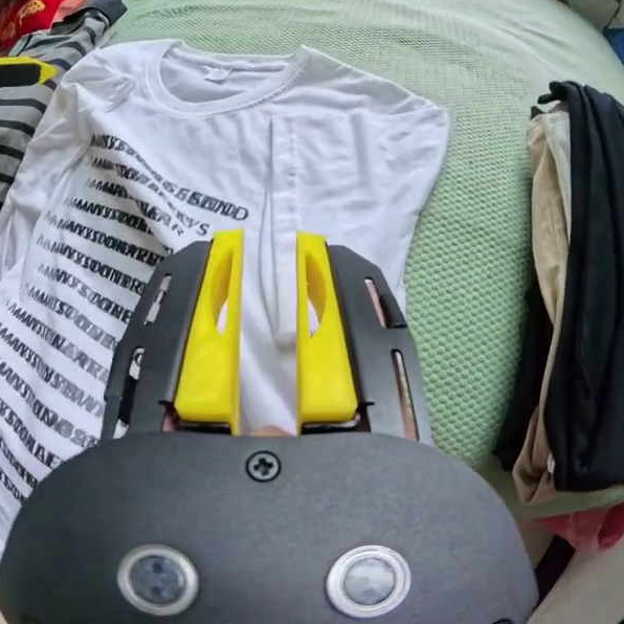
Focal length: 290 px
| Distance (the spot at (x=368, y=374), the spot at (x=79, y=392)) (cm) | 24 |
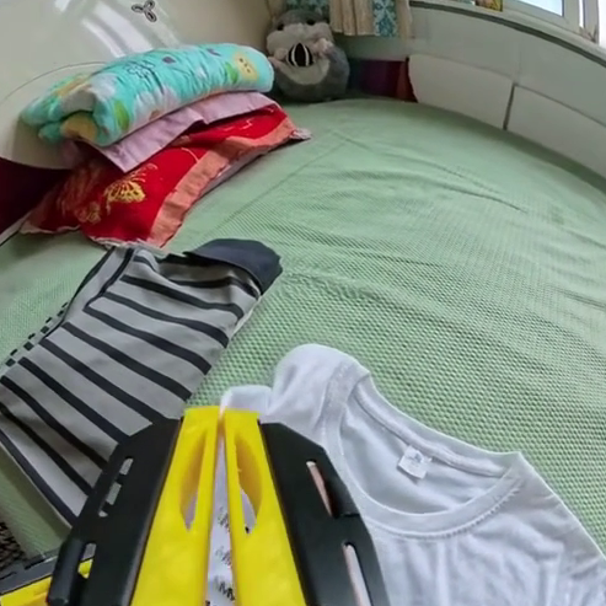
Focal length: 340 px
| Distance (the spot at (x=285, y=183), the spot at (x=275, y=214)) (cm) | 14 |
